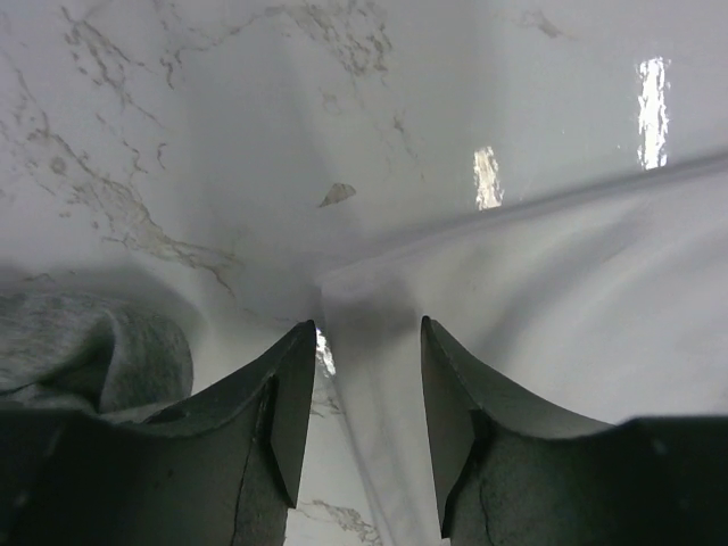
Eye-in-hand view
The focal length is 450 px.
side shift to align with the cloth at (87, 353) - 8 centimetres left
